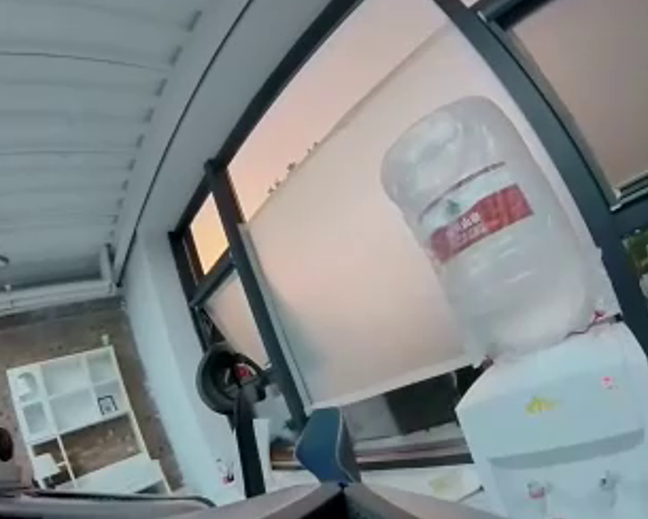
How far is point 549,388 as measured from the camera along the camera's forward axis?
356 millimetres

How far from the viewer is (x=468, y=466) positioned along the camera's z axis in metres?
0.968

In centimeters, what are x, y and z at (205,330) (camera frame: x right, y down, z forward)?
(-110.6, 62.3, 282.1)

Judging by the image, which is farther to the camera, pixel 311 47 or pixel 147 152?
pixel 147 152

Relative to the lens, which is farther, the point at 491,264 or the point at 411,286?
the point at 411,286

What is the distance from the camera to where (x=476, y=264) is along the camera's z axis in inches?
18.79

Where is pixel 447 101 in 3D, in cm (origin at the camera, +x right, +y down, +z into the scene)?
(45.6, -62.7, 116.9)

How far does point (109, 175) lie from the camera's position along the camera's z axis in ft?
8.017

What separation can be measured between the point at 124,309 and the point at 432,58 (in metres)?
3.721

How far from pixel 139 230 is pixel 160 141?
1.117 meters

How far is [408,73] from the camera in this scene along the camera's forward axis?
4.209 feet

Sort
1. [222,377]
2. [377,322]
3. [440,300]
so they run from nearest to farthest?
1. [222,377]
2. [440,300]
3. [377,322]

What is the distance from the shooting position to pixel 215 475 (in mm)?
2186

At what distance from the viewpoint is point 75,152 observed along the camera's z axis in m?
2.057

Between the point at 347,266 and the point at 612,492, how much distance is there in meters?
1.400

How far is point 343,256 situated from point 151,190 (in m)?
1.834

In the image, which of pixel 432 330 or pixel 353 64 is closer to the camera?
pixel 432 330

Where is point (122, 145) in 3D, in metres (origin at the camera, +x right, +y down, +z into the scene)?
(-1.509, -0.908, 2.255)

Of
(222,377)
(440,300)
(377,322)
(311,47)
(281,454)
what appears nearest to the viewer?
(222,377)

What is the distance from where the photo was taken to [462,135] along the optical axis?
50.3 centimetres

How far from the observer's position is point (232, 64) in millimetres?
1776

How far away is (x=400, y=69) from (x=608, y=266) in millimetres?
1114

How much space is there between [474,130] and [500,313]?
0.996 ft
